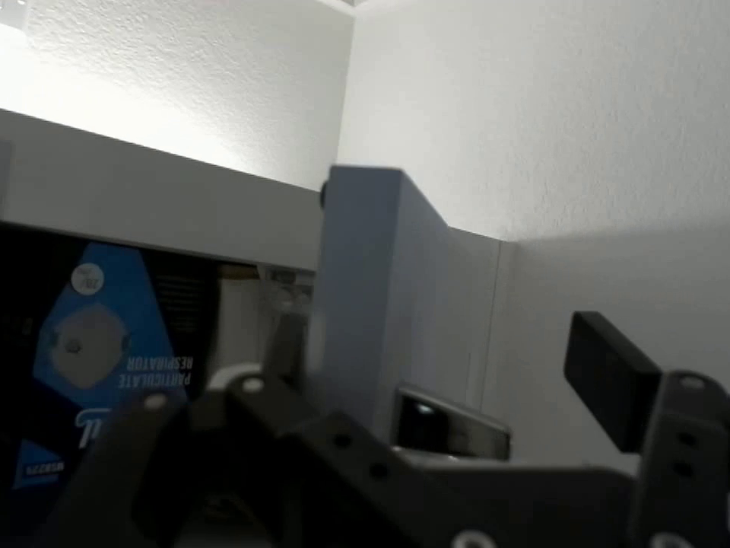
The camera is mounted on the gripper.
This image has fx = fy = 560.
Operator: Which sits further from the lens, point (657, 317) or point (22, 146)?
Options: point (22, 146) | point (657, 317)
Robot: point (657, 317)
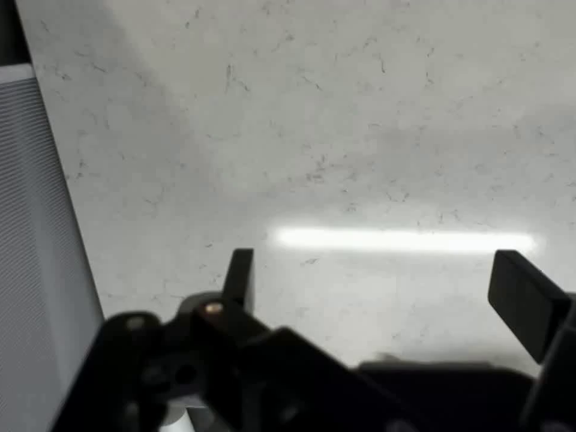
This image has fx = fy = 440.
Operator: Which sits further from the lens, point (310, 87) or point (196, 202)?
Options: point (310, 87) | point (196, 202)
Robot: point (196, 202)
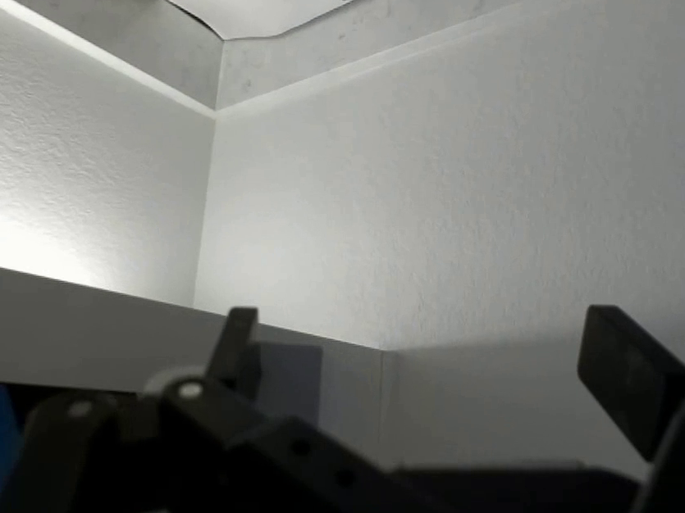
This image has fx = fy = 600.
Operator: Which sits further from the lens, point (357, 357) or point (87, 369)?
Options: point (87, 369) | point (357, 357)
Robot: point (357, 357)
